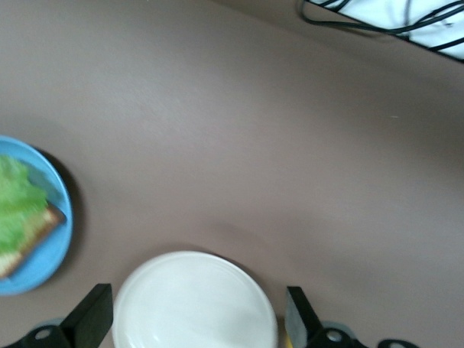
Side offset from my fingertips to the beige-white plate near 197,298, in inches? Digits only. Use signs: + is right.
Answer:
-0.7
Give me the range from the camera to the beige-white plate near 197,298. Use inches. Digits only.
Answer:
15.0
